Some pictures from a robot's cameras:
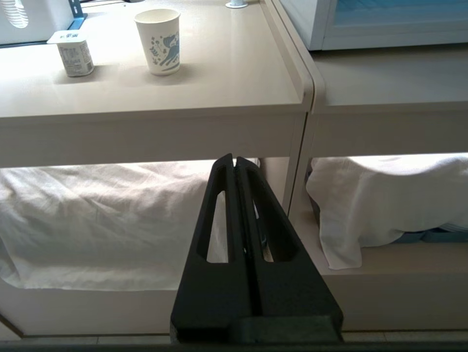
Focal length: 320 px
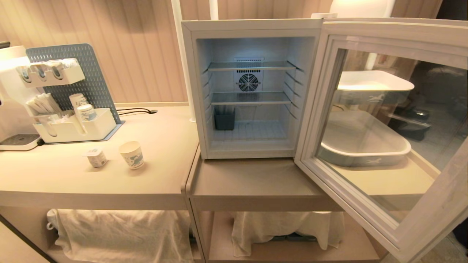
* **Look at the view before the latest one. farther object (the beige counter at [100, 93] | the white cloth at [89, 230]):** white cloth
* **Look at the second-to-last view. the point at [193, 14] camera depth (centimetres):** 76.3
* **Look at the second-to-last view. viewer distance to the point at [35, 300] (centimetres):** 83.6
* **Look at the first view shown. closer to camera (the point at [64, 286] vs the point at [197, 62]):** point at [197, 62]
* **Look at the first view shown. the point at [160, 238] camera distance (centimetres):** 77.4
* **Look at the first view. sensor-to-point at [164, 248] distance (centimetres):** 78.4
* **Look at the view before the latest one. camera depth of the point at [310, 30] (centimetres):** 54.1
